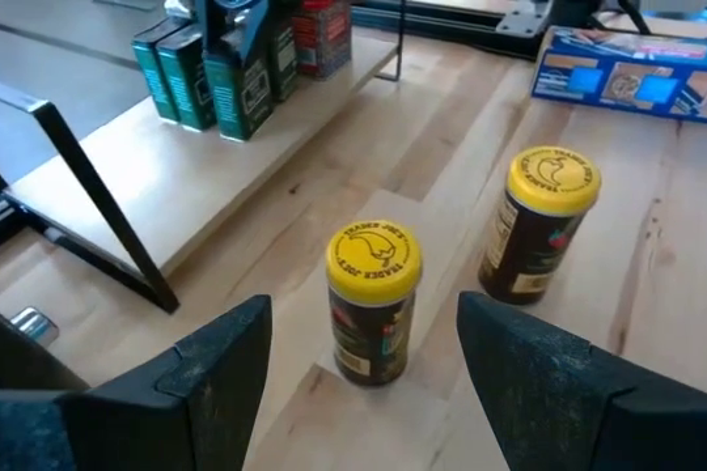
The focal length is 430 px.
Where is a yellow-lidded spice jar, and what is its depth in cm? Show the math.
Pixel: (375, 259)
Opposite edges: (330, 302), (413, 302)
Span in pixels = 413 − 330 = 83 px
Real span ≈ 4.1 cm
Distance from the camera = focal length × real span ÷ span in pixels = 430 × 4.1 ÷ 83 = 21.2 cm
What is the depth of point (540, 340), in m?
0.07
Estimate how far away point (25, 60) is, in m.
2.87
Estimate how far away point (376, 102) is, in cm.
51.6
